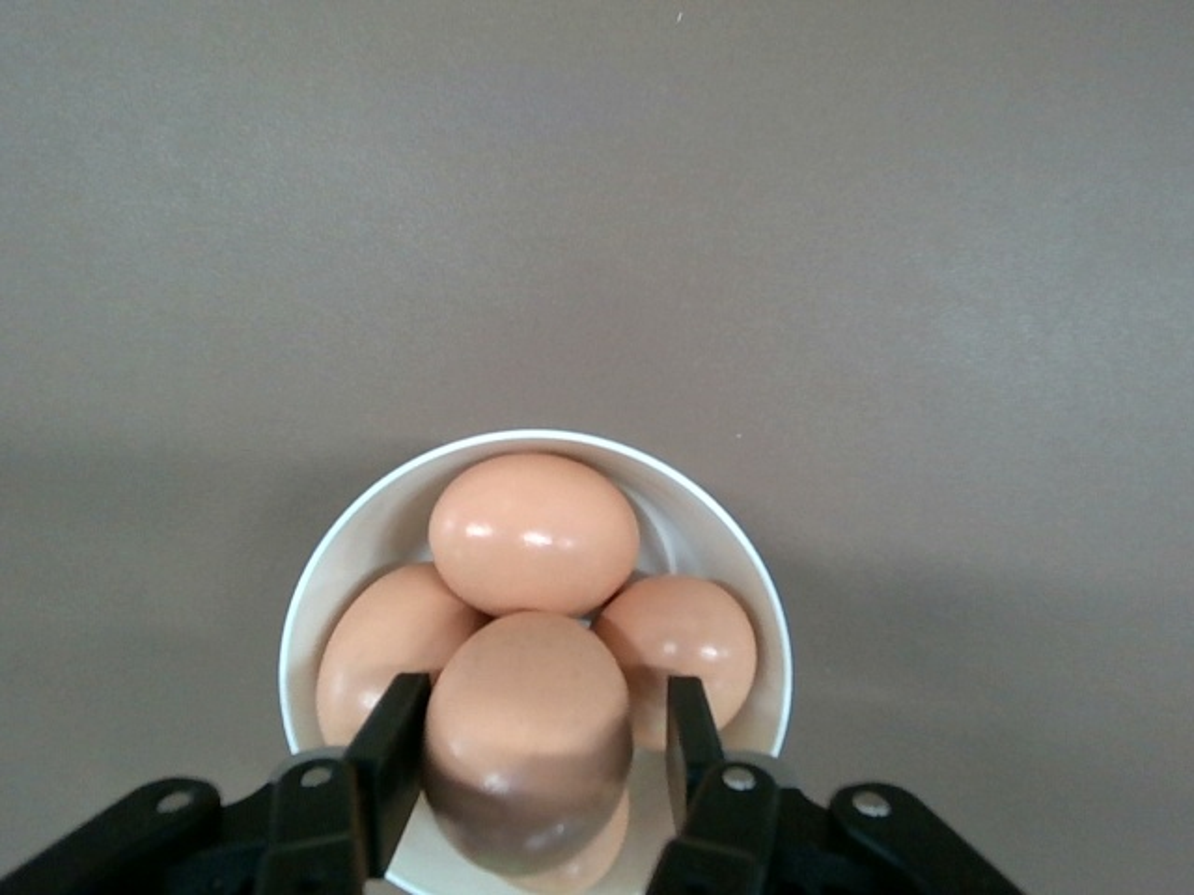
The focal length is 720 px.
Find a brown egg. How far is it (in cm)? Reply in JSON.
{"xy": [532, 530], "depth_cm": 15.8}
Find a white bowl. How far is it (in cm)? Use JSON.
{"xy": [691, 536], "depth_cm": 18.8}
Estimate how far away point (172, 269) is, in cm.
20.2
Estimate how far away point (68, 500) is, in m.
0.206
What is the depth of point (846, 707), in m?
0.218
